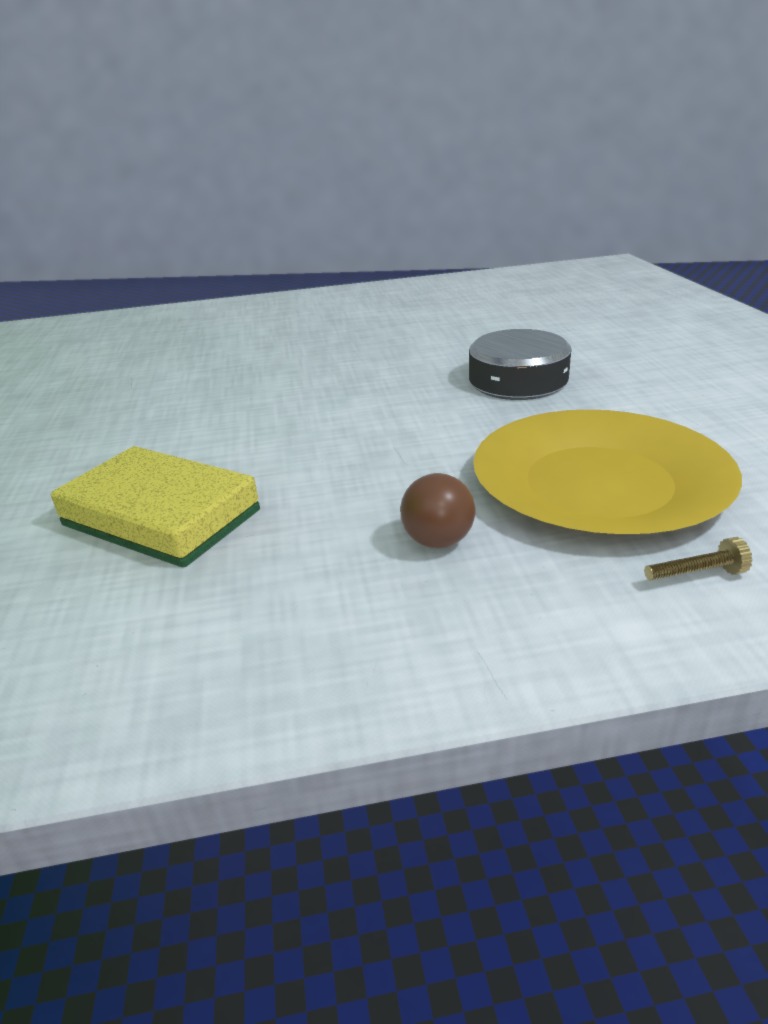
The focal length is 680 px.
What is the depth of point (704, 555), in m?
0.354
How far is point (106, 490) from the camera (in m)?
0.427
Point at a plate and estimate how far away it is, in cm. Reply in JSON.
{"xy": [607, 471], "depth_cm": 44.9}
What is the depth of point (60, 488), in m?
0.433
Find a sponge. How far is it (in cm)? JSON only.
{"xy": [157, 504], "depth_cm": 40.8}
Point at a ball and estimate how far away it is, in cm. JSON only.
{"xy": [437, 510], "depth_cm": 36.8}
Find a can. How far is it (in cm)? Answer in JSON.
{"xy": [519, 364], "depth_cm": 54.4}
